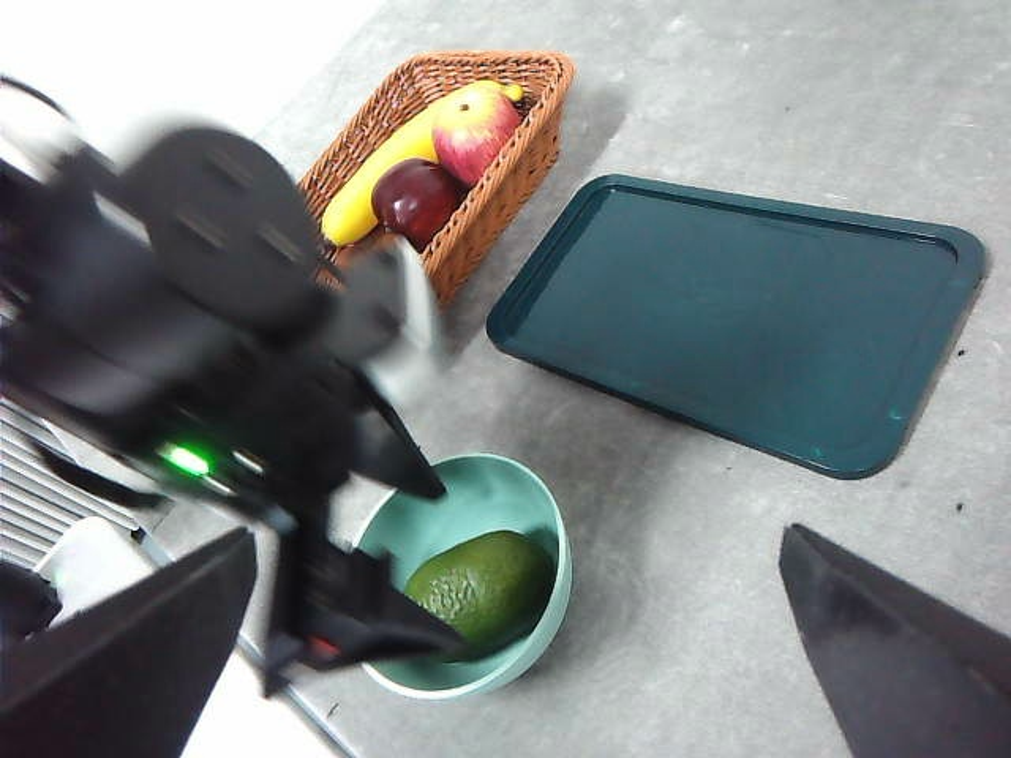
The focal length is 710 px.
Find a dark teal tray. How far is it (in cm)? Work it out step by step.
Pixel: (743, 316)
Opposite edges: (551, 226), (941, 370)
Apparent span = √((941 - 551)² + (370 - 226)²) = 416 px
Real span ≈ 27.0 cm
Distance = focal length × real span / apparent span = 710 × 27.0 / 416 = 46.1 cm
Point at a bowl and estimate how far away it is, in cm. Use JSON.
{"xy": [537, 529], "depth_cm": 38.1}
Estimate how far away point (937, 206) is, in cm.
41.4
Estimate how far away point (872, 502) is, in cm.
33.8
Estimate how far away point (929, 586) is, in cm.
31.1
